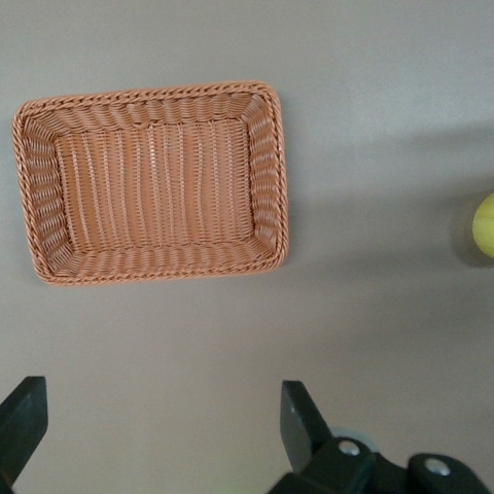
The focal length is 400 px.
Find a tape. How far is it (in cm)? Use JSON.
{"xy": [493, 228], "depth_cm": 54.4}
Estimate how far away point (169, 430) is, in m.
0.645
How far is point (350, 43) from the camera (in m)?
0.542
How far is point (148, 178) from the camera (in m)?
0.573
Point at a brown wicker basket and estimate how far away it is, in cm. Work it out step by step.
Location: (148, 184)
Opposite edges: (22, 196), (284, 173)
Apparent size = √((284 - 22)² + (196 - 173)²) = 263 px
True size ≈ 34.3 cm
Distance = focal length × true size / apparent size = 400 × 34.3 / 263 = 52.2 cm
